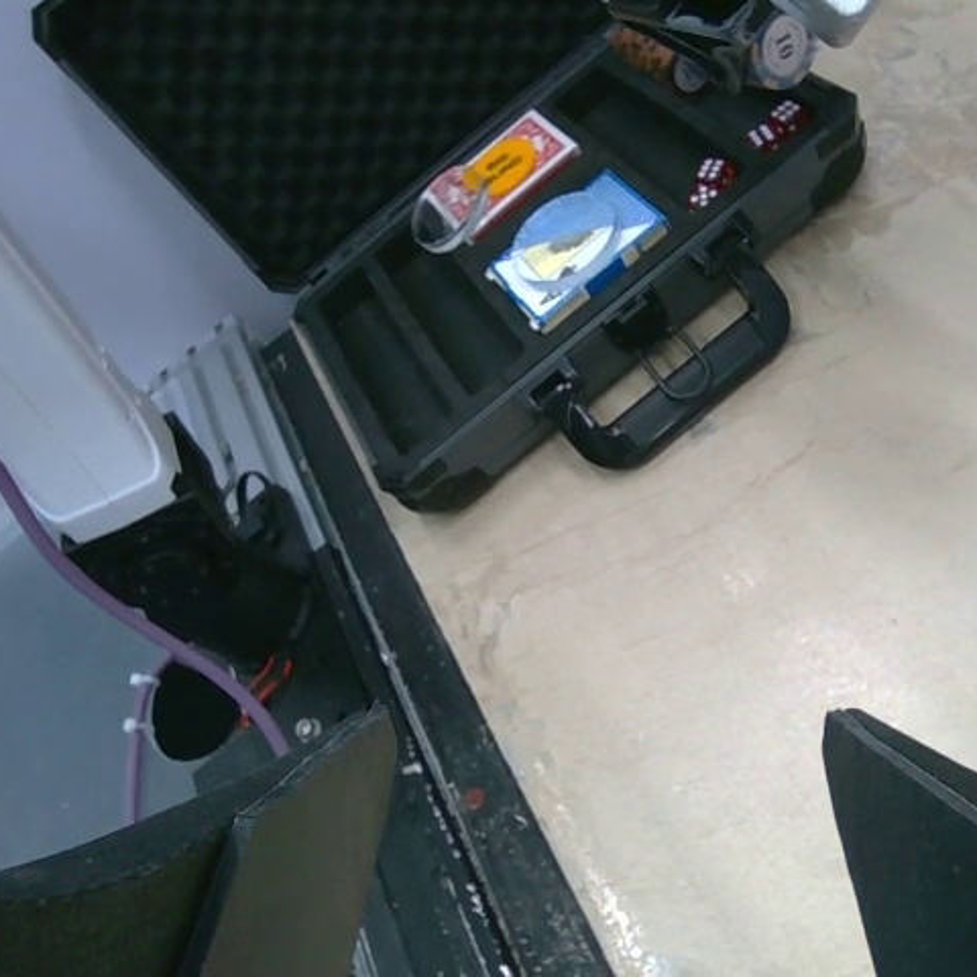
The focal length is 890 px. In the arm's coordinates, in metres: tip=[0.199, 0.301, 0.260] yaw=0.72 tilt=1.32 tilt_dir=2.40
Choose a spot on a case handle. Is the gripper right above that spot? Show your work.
Case handle: at (621, 442)
Spot straight below the gripper: (872, 903)
Offset right in the image ≈ -0.090 m
Offset up in the image ≈ 0.228 m
Image right, in the arm's axes = (cos(yaw), sin(yaw)) = (cos(0.72), sin(0.72)) = (0.752, 0.659)
Image up, in the arm's axes = (-sin(yaw), cos(yaw)) = (-0.659, 0.752)
Move = offset right × image right + offset up × image up = -0.090 × (0.752, 0.659) + 0.228 × (-0.659, 0.752) = (-0.218, 0.112) m
New position = tip + move = (0.199, 0.301) + (-0.218, 0.112) = (-0.019, 0.413) m
Length of the move = √((-0.218)² + 0.112²) = 0.245 m
Lined up (within 0.02 m)? 0.245 ≥ 0.02, so no
